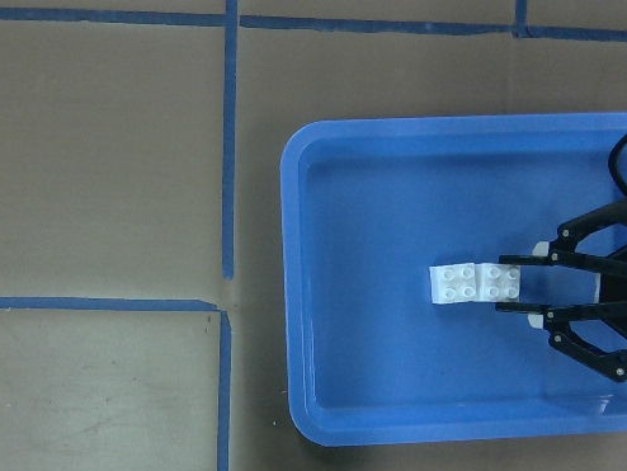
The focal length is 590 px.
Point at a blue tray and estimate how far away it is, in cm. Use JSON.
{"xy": [392, 197], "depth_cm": 50.8}
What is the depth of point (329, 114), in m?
0.503
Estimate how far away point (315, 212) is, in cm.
50.6
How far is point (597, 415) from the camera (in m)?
0.500
